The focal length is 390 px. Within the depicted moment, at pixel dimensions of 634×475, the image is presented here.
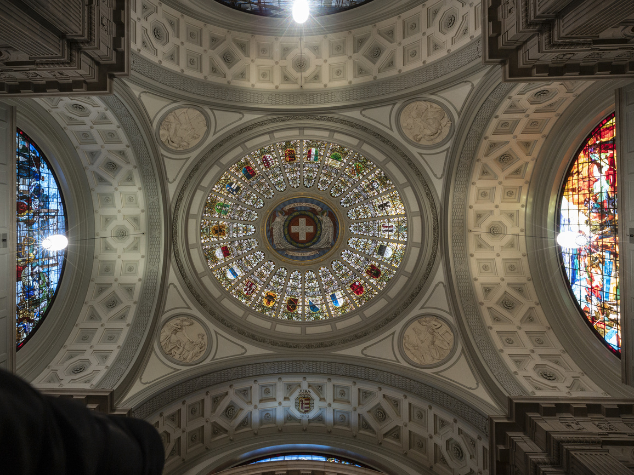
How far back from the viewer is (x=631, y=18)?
7093 mm

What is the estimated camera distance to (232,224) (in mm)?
17084

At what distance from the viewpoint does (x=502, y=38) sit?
885cm

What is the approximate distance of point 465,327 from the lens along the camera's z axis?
1438 centimetres

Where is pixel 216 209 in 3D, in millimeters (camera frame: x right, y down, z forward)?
(-4244, -1187, 16627)

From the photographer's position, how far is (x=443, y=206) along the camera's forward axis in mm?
14921

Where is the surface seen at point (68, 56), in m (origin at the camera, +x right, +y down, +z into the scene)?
(-5.24, -3.82, 8.36)

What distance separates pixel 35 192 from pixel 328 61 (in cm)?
1145

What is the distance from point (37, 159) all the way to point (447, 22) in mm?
14783

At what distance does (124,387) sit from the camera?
44.8 feet

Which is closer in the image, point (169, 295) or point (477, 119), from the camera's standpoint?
point (477, 119)

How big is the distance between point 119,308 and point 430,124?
13.9 metres

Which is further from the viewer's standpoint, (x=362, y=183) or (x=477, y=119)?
(x=362, y=183)

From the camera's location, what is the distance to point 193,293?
15.9 metres

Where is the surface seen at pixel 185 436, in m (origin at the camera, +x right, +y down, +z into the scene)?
(-4.82, 7.31, 14.48)

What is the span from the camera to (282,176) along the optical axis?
16.9 metres

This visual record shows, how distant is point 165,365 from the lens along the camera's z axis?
1479cm

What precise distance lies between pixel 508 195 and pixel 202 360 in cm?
1342

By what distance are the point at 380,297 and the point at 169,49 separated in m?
12.2

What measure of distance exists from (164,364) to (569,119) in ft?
54.9
